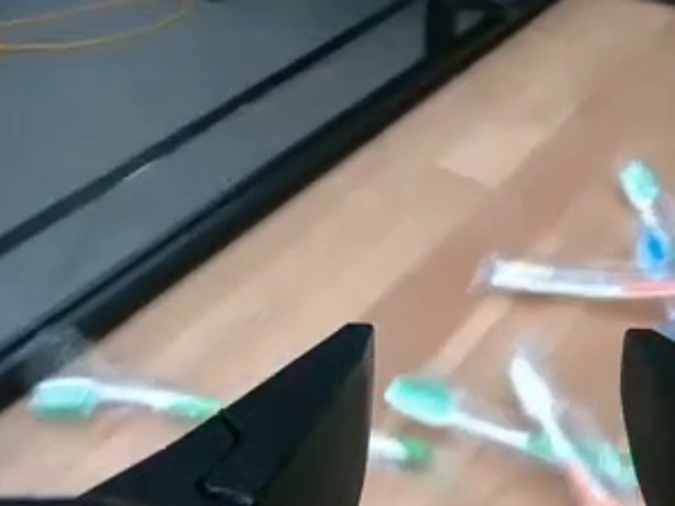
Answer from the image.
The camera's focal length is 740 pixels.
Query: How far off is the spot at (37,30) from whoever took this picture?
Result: The spot at (37,30) sits about 9.3 feet away.
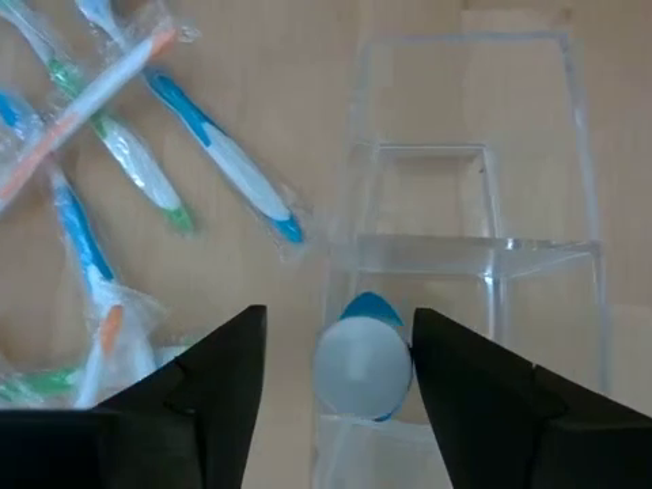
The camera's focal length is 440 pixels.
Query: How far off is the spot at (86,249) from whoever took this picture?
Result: The spot at (86,249) sits about 0.6 feet away.
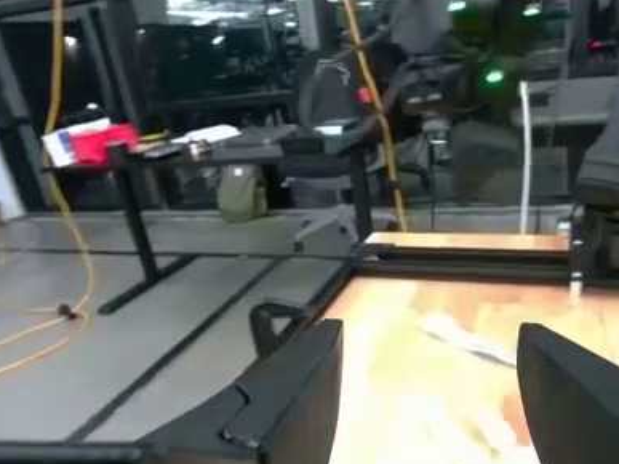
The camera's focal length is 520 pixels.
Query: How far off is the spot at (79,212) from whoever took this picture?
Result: The spot at (79,212) sits about 16.1 feet away.
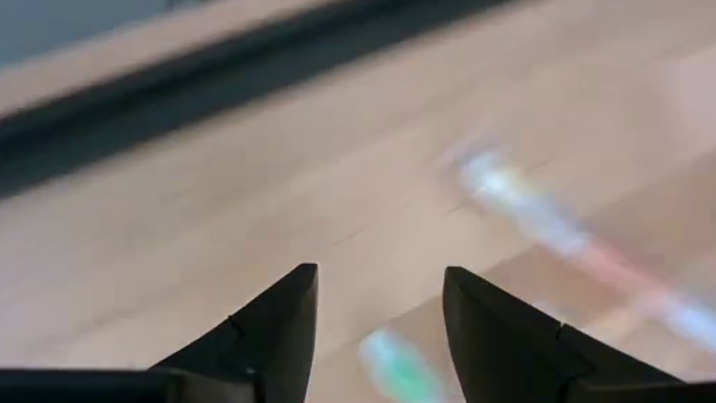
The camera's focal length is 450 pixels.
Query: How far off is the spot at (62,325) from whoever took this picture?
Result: The spot at (62,325) sits about 0.5 feet away.
